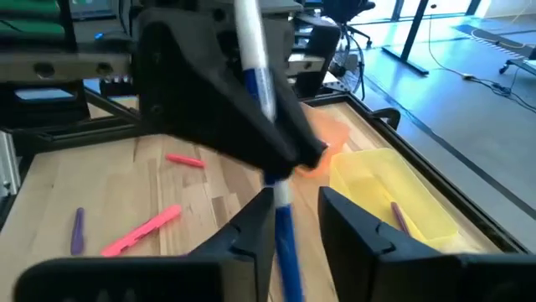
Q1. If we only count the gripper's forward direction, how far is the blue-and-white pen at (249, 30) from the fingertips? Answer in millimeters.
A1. 16 mm

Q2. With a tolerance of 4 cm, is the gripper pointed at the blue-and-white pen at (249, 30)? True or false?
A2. false

